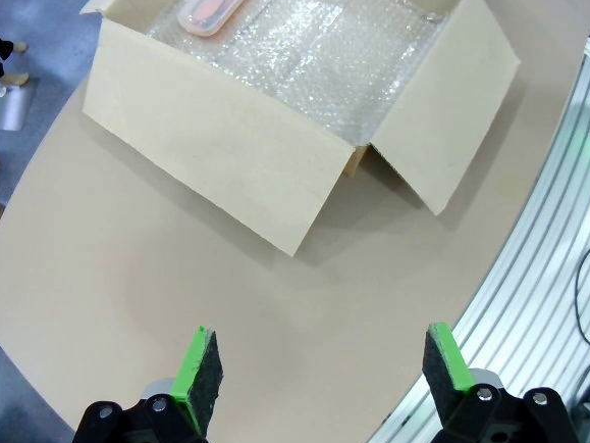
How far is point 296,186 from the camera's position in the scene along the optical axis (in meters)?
0.343

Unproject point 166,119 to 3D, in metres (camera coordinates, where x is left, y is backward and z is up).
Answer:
(0.139, -0.373, 0.110)

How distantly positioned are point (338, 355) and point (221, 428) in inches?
6.56

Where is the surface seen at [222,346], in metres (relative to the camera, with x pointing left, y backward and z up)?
(0.083, -0.397, -0.141)

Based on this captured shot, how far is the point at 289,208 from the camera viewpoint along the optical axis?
13.93 inches

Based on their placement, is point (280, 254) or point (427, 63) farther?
point (280, 254)

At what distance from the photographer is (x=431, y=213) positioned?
40.1 centimetres

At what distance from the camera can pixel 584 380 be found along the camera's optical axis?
481 mm

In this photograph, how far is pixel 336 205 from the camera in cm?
40.9

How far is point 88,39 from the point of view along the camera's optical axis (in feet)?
5.102

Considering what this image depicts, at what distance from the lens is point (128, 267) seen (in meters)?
0.416

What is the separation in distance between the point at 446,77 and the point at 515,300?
0.392 meters

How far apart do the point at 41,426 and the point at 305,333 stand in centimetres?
179.5

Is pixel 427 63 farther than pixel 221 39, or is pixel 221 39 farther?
pixel 221 39

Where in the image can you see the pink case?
(216,6)

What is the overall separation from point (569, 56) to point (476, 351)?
0.489 meters

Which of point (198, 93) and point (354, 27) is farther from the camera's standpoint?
point (354, 27)

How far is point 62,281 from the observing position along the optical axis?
42.1 centimetres
